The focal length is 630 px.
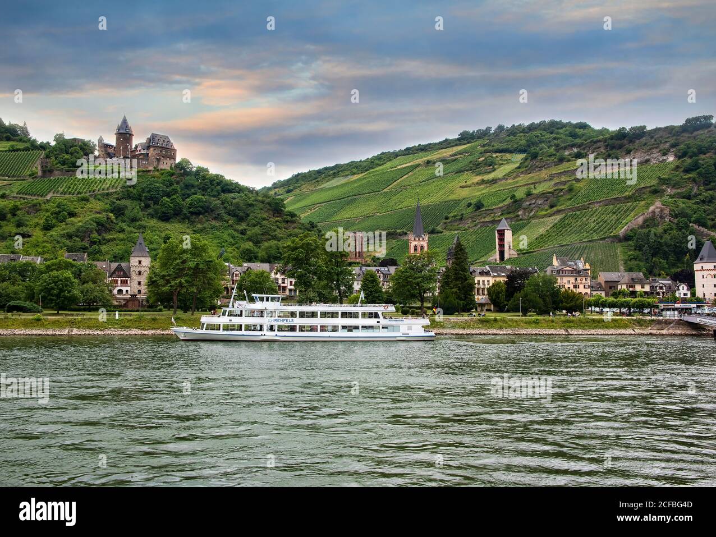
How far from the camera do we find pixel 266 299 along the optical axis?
67340 mm

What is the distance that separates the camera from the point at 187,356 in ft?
151

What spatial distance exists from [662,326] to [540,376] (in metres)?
49.7

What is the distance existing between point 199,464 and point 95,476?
2638 millimetres

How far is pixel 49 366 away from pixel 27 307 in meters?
44.6

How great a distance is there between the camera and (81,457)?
58.8 feet

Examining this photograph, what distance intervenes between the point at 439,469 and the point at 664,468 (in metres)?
6.27

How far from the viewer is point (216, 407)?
25417 millimetres

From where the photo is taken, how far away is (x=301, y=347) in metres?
56.2

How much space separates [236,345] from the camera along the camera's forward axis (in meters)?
57.1

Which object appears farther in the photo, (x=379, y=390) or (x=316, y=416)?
(x=379, y=390)

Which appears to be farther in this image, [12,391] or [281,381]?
[281,381]

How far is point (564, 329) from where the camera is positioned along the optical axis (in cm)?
7452

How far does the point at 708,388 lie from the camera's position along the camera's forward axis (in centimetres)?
3114

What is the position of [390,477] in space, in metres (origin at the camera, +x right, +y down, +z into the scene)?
(0.83, 5.40, 16.30)

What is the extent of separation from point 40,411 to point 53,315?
5346cm

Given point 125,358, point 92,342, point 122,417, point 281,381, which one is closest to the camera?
point 122,417

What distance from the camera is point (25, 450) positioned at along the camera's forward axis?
18.6 m

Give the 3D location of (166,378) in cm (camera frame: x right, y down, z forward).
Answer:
(-1019, 587, 3365)

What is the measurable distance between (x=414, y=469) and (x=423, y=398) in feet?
36.5

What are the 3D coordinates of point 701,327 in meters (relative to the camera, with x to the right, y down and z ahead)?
(41.90, 7.20, 77.27)
